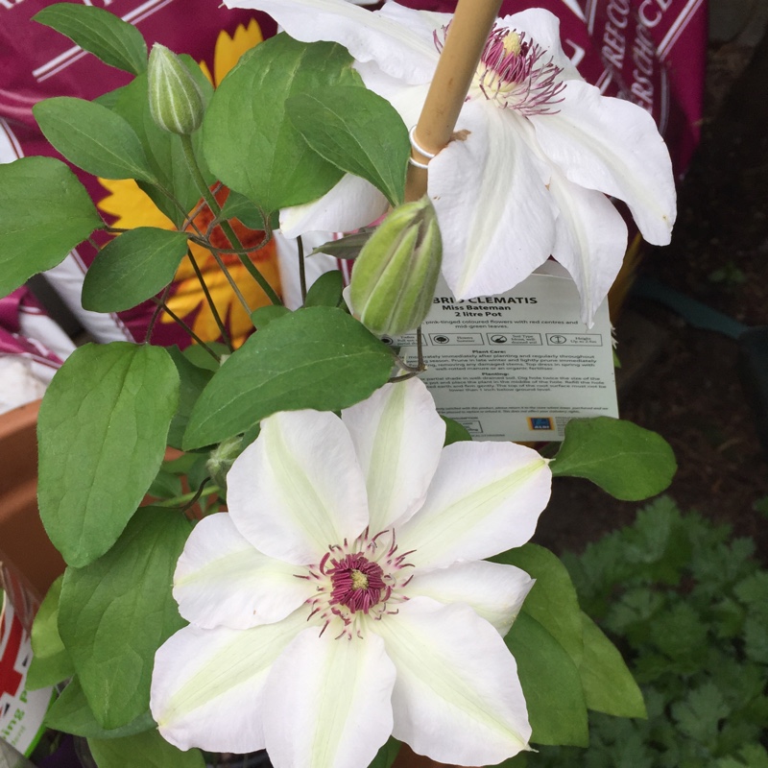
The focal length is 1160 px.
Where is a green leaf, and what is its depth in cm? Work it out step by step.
Pixel: (101, 444)
Opposite edges: (68, 563), (132, 344)
Apparent size = sqrt((132 - 68)^2 + (563 - 344)^2) = 228 px
Real size ≈ 8.0 cm
Distance from the camera = focal length * real size / apparent size = 1160 * 8.0 / 228 = 40.7 cm
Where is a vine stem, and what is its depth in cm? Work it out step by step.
Pixel: (227, 232)
Opposite edges: (182, 134), (273, 303)
Apparent size = sqrt((273 - 182)^2 + (303 - 134)^2) = 192 px
Real size ≈ 7.7 cm
Distance from the camera = focal length * real size / apparent size = 1160 * 7.7 / 192 = 46.5 cm
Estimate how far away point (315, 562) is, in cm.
41.4
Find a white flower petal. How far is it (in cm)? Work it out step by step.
Pixel: (492, 203)
Opposite edges: (488, 103), (493, 293)
Apparent size = sqrt((493 - 488)^2 + (293 - 103)^2) = 190 px
Real size ≈ 6.4 cm
Distance from the camera = focal length * real size / apparent size = 1160 * 6.4 / 190 = 39.1 cm
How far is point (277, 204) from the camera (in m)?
0.412
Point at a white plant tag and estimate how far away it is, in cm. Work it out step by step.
Pixel: (516, 359)
Opposite edges: (384, 340), (612, 365)
Apparent size = sqrt((612 - 384)^2 + (365 - 340)^2) = 229 px
Real size ≈ 9.7 cm
Distance from the camera = focal length * real size / apparent size = 1160 * 9.7 / 229 = 49.1 cm
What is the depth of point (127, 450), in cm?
40.5
